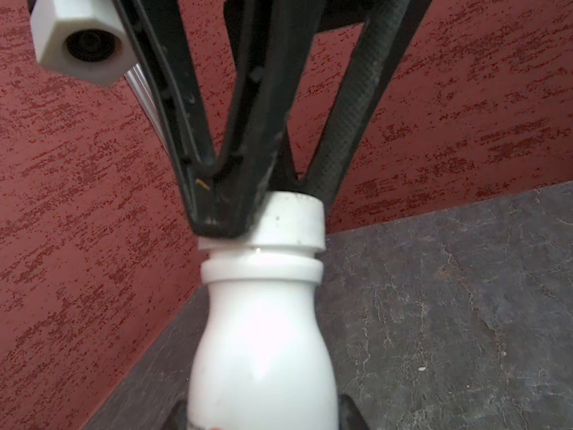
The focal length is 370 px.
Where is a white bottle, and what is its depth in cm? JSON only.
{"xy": [263, 409], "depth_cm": 7.1}
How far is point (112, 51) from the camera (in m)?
0.16
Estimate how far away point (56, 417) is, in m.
0.51
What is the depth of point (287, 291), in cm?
8.1
